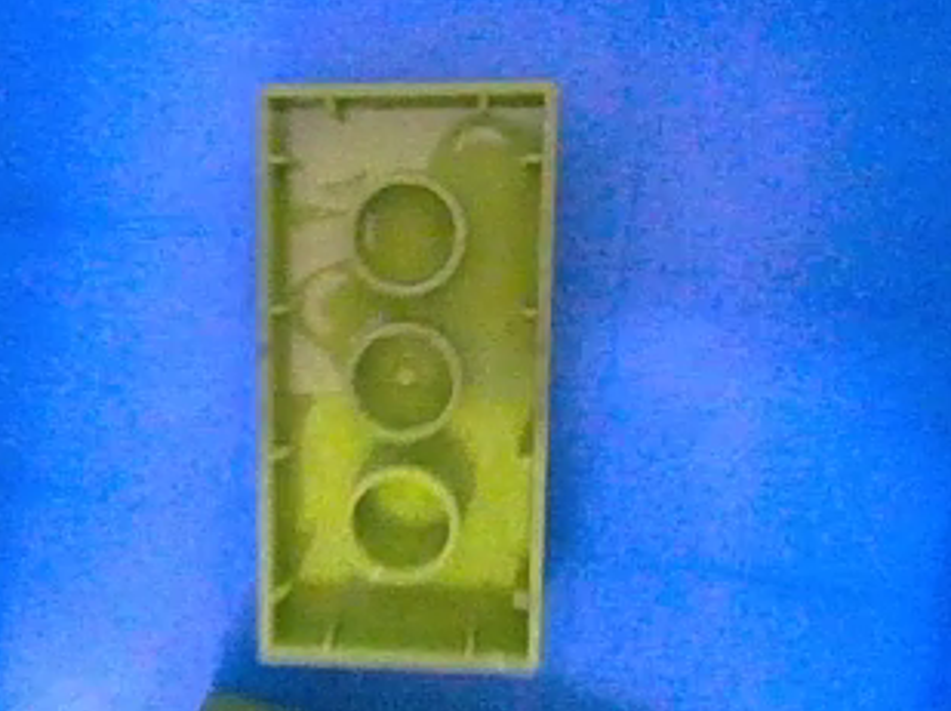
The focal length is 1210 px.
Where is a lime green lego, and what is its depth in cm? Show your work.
Pixel: (407, 195)
Edges: (405, 665), (409, 87)
Span in the image = √((409 - 405)² + (665 - 87)²) = 578 px
Real span ≈ 6.2 cm
Distance = focal length · real span / span in the image = 1210 · 6.2 / 578 = 13.0 cm
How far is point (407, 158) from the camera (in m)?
0.129
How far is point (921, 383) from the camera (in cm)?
13.5
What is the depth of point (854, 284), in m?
0.134
